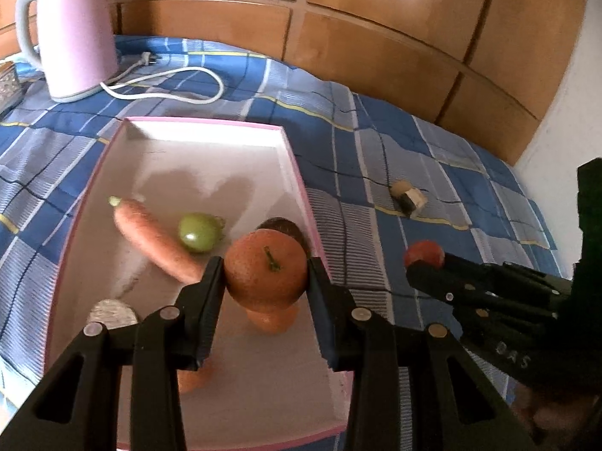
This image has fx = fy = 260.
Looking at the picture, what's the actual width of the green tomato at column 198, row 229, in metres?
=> 0.033
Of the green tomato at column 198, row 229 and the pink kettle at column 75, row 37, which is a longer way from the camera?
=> pink kettle
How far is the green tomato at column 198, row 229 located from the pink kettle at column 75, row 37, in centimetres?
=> 38.0
